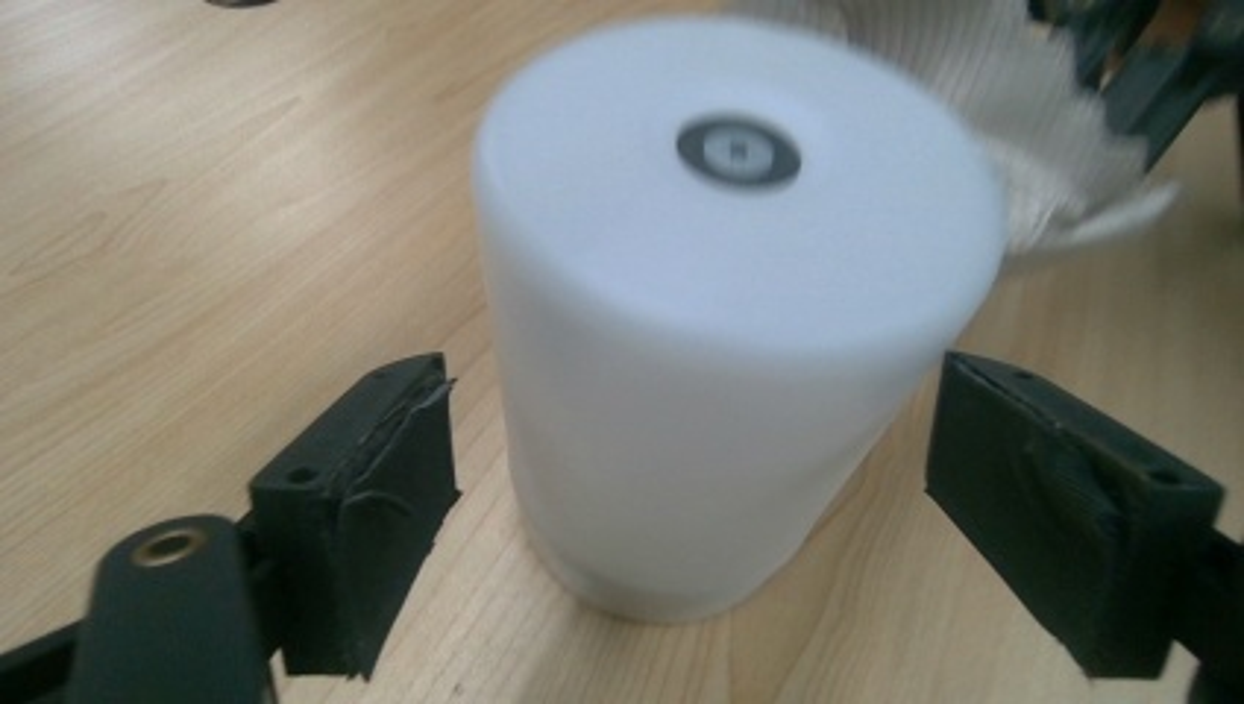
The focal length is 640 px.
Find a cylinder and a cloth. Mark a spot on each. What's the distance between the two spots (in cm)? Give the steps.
Cylinder: at (734, 309), depth ≈ 8.3 cm
Cloth: at (1060, 133), depth ≈ 12.6 cm
Gap in the image plane ≈ 8.2 cm
Depth gap = 12.6 − 8.3 = 4.3 cm
Total distance = √(gap in the image plane² + depth gap²) = √(8.2² + 4.3²) = 9.3 cm
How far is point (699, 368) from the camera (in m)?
0.08
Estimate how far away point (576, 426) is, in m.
0.11
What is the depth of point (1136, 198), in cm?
12.9
